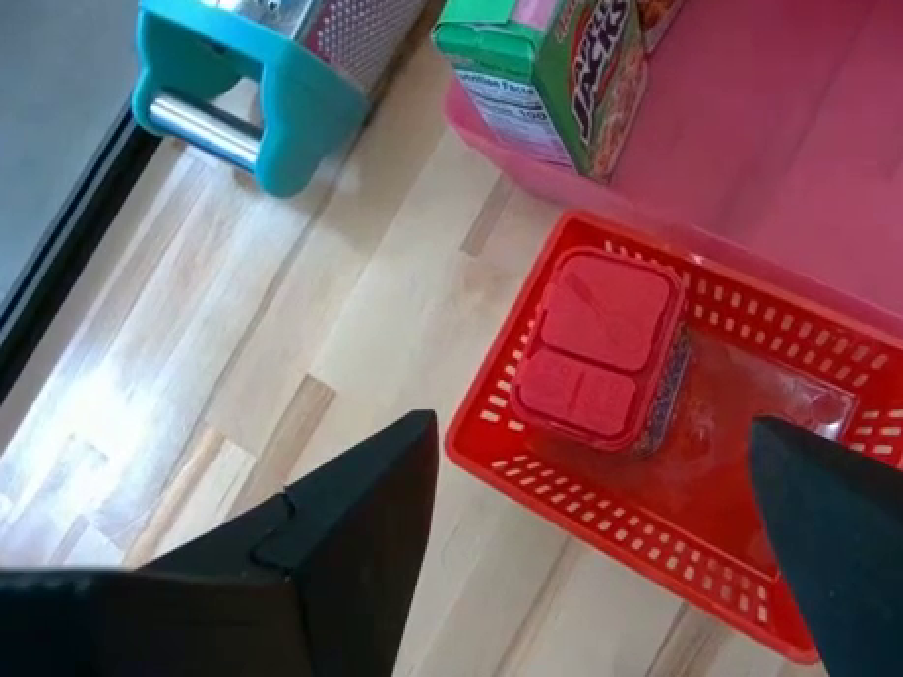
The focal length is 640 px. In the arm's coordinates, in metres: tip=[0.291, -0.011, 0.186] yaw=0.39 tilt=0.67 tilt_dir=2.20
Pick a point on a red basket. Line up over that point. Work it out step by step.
Red basket: pixel (551, 489)
Spot straight below the gripper: (641, 491)
Offset right in the picture ≈ -0.035 m
Offset up in the picture ≈ 0.000 m
Picture right, in the arm's axes = (cos(yaw), sin(yaw)) = (cos(0.39), sin(0.39)) = (0.925, 0.380)
Picture up, in the arm's axes = (-sin(yaw), cos(yaw)) = (-0.380, 0.925)
Move = offset right × picture right + offset up × picture up = -0.035 × (0.925, 0.380) + 0.000 × (-0.380, 0.925) = (-0.032, -0.013) m
Goal = tip + move = (0.291, -0.011) + (-0.032, -0.013) = (0.259, -0.024) m
Distance to move = √((-0.032)² + (-0.013)²) = 0.035 m
Lined up before moving (within 0.02 m)? 0.035 ≥ 0.02, so no
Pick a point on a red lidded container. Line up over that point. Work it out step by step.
Red lidded container: pixel (591, 343)
Spot straight below the gripper: (641, 491)
Offset right in the picture ≈ -0.011 m
Offset up in the picture ≈ 0.044 m
Picture right, in the arm's axes = (cos(yaw), sin(yaw)) = (cos(0.39), sin(0.39)) = (0.925, 0.380)
Picture up, in the arm's axes = (-sin(yaw), cos(yaw)) = (-0.380, 0.925)
Move = offset right × picture right + offset up × picture up = -0.011 × (0.925, 0.380) + 0.044 × (-0.380, 0.925) = (-0.027, 0.037) m
Goal = tip + move = (0.291, -0.011) + (-0.027, 0.037) = (0.264, 0.026) m
Distance to move = √((-0.027)² + 0.037²) = 0.046 m
Lined up before moving (within 0.02 m)? 0.046 ≥ 0.02, so no
